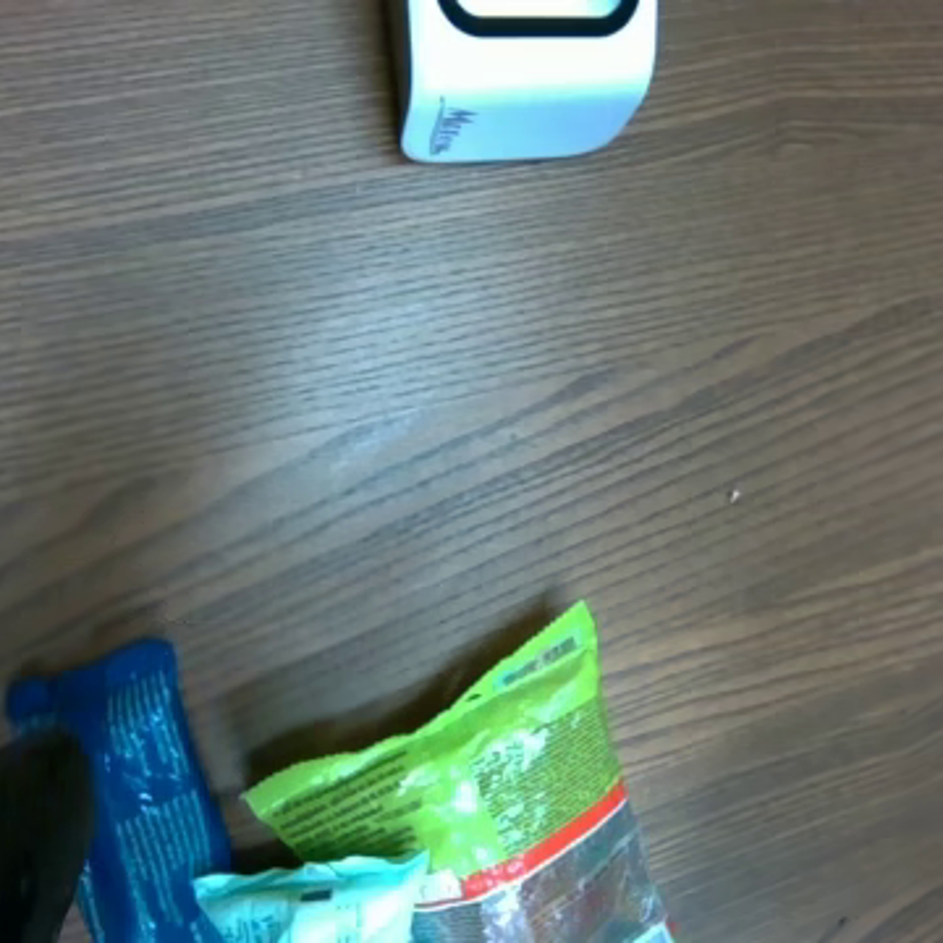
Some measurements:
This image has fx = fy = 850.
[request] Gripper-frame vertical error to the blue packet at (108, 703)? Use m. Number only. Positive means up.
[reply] -0.126
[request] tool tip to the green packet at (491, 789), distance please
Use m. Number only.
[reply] 0.240
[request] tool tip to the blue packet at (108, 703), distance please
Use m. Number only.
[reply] 0.245
